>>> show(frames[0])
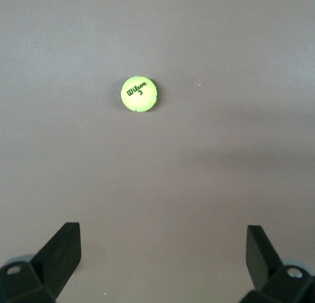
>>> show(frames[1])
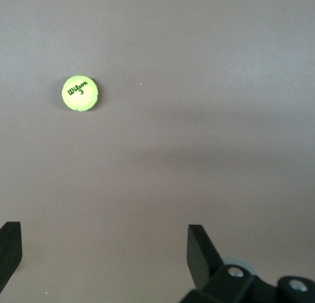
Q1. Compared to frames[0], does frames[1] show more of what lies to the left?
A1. no

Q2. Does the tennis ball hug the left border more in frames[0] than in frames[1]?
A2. no

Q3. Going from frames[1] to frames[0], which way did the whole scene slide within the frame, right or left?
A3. right

